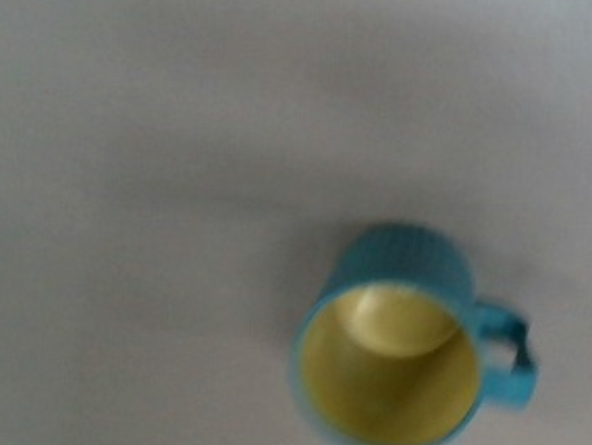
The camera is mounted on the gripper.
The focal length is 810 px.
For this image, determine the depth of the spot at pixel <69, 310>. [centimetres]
46.8 centimetres
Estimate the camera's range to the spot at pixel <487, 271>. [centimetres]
41.2 centimetres
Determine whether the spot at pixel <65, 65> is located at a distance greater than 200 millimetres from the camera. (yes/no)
yes
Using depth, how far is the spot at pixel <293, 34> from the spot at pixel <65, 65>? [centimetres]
11.8 centimetres
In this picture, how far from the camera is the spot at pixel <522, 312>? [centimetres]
41.4 centimetres
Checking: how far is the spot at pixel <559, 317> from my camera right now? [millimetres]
410 millimetres
